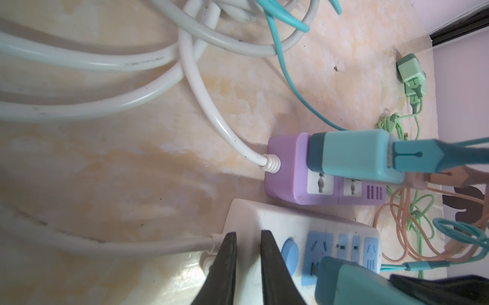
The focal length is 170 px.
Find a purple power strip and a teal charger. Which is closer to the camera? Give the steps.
Purple power strip: pixel (286, 183), depth ≈ 12.1 cm
Teal charger: pixel (350, 154), depth ≈ 9.9 cm
Depths: 9.9 < 12.1
Closer to the camera: teal charger
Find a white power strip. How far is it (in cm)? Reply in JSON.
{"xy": [252, 216], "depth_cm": 10.0}
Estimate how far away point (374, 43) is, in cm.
28.7
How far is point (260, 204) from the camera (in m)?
0.110
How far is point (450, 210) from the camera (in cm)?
53.8
